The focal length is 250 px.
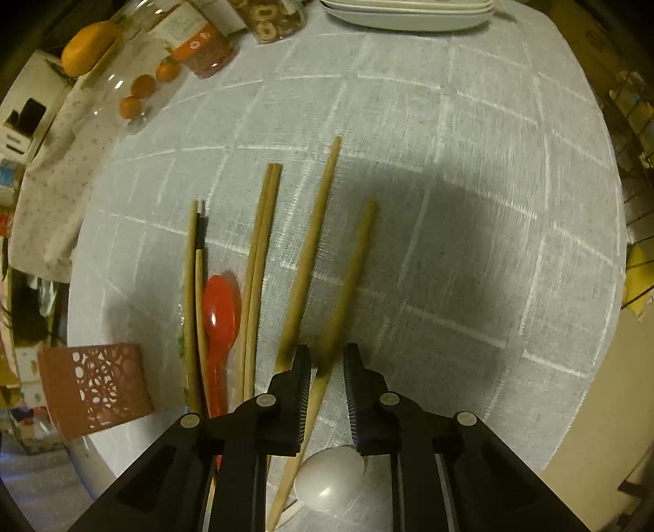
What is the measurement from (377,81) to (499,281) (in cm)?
14.8

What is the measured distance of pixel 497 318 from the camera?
10.4 centimetres

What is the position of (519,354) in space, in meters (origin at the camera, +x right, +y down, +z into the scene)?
(0.097, 0.034, 0.098)

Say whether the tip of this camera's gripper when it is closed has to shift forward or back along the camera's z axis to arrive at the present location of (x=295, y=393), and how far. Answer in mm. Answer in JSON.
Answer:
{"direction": "back", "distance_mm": 43}

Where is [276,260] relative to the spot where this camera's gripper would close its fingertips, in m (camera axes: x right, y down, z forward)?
(-0.030, -0.052, 0.009)

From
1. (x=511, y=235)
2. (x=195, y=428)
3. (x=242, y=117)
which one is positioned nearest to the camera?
(x=195, y=428)

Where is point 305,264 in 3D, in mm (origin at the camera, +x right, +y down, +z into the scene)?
(-12, -13, 133)

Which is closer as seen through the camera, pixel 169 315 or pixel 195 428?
pixel 195 428

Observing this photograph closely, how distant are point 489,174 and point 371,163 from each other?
2.64 inches

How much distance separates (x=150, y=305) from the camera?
0.554 feet

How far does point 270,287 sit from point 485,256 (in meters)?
0.115

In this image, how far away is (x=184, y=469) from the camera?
1.84 inches

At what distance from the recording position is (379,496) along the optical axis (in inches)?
4.37

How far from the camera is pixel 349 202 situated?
0.419 ft

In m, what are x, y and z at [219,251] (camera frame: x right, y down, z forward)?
(-0.070, -0.023, 0.150)

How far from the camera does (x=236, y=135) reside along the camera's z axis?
0.154 m

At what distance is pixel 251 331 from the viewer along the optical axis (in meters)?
0.136

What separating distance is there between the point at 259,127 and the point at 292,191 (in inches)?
2.59

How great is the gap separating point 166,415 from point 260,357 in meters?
0.124

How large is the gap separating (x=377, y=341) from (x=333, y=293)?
0.107 feet

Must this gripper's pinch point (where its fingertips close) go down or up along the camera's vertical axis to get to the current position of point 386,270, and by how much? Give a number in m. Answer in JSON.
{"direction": "up", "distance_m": 0.045}

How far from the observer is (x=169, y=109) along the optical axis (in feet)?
0.632

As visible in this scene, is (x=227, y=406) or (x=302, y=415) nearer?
(x=302, y=415)

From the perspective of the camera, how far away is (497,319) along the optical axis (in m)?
0.103

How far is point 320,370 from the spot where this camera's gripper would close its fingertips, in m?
0.009

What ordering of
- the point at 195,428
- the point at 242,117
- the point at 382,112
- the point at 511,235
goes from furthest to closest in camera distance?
the point at 242,117
the point at 382,112
the point at 511,235
the point at 195,428

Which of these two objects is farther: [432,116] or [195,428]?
[432,116]
